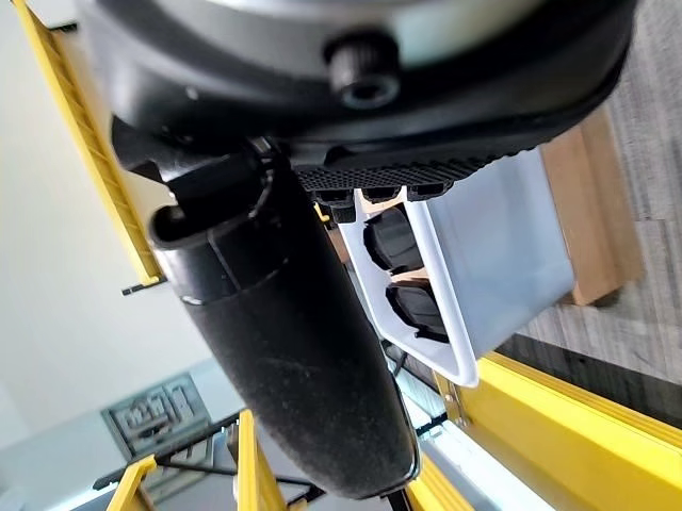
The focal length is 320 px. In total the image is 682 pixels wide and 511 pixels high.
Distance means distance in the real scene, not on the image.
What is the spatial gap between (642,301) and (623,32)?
842 millimetres

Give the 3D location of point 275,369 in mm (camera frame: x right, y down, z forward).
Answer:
(-12, 20, 62)

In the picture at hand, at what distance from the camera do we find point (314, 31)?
4.3cm

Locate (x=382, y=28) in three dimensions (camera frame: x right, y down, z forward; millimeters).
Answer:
(6, -33, 44)

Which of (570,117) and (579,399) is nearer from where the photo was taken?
(570,117)

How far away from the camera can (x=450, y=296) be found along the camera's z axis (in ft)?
1.436

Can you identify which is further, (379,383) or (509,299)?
(509,299)

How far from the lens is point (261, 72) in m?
0.047

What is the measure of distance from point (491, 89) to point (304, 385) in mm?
63

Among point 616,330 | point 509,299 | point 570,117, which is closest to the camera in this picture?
point 570,117

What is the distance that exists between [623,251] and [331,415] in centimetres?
73.2

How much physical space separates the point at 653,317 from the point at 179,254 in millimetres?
894

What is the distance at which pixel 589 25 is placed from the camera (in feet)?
0.152

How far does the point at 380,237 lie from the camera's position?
0.699m

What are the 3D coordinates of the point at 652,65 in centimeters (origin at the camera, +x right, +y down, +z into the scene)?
(50.4, -32.7, 50.2)

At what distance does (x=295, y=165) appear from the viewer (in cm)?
6.9

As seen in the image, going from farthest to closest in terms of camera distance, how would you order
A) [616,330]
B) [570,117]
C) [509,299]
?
1. [616,330]
2. [509,299]
3. [570,117]

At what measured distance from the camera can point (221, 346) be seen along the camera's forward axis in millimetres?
61

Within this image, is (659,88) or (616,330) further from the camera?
(616,330)

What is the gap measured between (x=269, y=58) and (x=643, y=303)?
885 millimetres

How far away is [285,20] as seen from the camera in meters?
0.042

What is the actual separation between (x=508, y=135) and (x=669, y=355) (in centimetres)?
88.5

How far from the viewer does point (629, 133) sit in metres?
0.567
